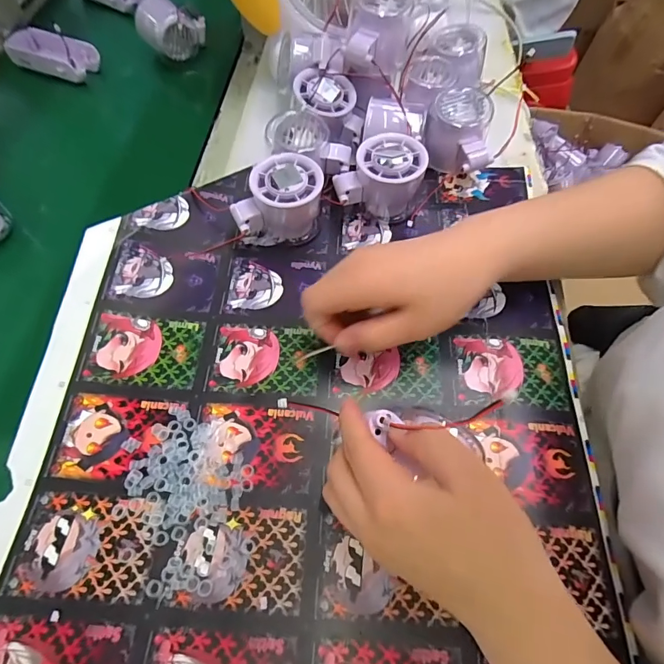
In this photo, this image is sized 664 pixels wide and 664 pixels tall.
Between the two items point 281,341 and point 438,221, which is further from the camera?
point 438,221

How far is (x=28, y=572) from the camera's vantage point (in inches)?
9.81

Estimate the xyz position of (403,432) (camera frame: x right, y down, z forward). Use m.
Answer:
(0.039, 0.055, 0.229)

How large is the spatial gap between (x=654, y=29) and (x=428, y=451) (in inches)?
64.65

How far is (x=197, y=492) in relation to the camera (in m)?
0.271

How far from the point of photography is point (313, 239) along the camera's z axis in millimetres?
379

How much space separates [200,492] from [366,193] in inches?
10.71

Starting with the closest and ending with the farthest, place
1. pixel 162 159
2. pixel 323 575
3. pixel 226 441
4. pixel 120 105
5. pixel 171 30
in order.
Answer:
pixel 323 575
pixel 226 441
pixel 171 30
pixel 120 105
pixel 162 159

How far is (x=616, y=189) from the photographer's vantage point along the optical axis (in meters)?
0.302

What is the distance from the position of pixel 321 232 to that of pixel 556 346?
0.711ft

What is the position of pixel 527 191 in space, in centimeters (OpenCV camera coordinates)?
(18.8, -13.6, 40.9)

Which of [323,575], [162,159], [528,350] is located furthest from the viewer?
[162,159]

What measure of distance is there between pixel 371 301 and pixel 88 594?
0.241m

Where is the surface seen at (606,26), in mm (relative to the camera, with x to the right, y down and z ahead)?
(886, -986, 1369)

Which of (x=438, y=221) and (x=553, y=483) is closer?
(x=553, y=483)

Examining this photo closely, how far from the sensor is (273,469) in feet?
0.933

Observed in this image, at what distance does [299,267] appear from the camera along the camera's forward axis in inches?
14.37

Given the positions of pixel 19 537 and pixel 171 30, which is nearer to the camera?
pixel 19 537

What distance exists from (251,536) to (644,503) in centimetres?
22.5

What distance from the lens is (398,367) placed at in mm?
317

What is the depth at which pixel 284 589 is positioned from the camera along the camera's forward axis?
0.250 m

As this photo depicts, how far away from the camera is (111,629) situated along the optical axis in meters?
0.237

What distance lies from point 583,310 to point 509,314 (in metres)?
0.200
